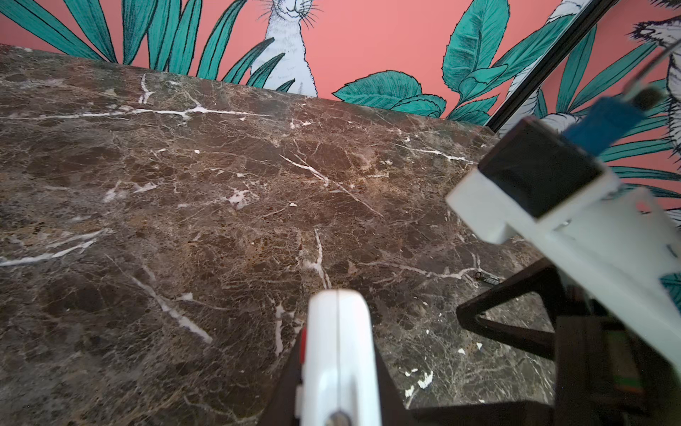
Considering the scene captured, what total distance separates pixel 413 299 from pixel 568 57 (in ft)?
2.446

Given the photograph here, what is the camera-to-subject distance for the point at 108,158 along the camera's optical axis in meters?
0.257

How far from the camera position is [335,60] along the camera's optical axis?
484mm

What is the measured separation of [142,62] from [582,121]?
1.768 ft

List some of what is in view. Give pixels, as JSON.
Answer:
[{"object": "remote control", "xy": [337, 324]}]

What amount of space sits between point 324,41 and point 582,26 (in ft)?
2.062

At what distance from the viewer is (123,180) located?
9.76 inches

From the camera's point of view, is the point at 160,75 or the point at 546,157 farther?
the point at 160,75

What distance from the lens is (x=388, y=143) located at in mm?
465

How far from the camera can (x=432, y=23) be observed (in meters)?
0.489

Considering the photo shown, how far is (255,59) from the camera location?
43.7 centimetres

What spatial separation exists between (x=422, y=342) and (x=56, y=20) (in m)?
0.608

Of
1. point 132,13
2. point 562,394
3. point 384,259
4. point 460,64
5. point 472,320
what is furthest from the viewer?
point 460,64

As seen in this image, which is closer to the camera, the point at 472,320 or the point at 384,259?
the point at 472,320

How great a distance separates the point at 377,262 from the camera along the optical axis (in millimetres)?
290

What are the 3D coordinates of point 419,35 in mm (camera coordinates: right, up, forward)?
(180, 331, 498)

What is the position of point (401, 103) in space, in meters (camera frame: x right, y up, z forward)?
(0.174, 0.243, 0.608)

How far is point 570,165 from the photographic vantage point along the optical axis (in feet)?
0.275
